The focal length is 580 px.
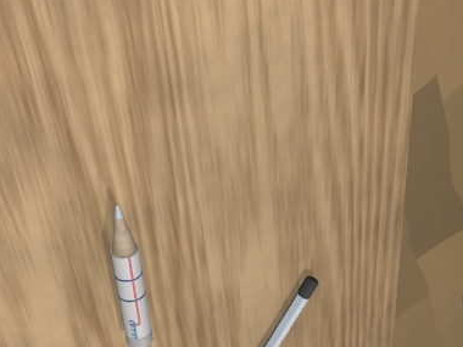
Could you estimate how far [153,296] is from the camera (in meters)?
0.307

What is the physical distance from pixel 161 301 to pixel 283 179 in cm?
9.2

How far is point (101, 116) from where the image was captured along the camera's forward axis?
0.249 m

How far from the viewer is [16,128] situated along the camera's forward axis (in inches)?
9.20

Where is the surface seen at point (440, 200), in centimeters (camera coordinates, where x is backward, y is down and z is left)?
(-36.9, 1.6, -12.0)

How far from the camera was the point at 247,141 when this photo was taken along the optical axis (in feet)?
0.945

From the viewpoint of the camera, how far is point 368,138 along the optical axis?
0.319 meters

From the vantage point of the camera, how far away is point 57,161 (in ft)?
0.816

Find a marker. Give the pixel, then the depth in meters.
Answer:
[131, 284], 0.279 meters

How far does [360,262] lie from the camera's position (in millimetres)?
361

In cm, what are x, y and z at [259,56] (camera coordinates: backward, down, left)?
(-26.9, -5.3, -1.1)

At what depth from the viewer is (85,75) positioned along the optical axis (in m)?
0.237
